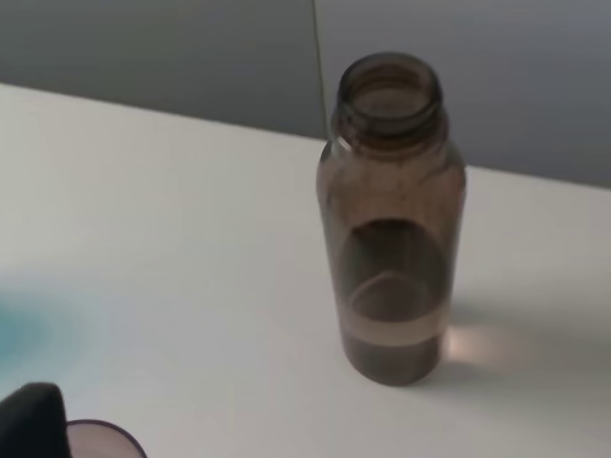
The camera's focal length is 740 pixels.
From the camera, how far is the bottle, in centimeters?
32.2 centimetres
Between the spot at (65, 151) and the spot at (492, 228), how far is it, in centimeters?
31.7 centimetres
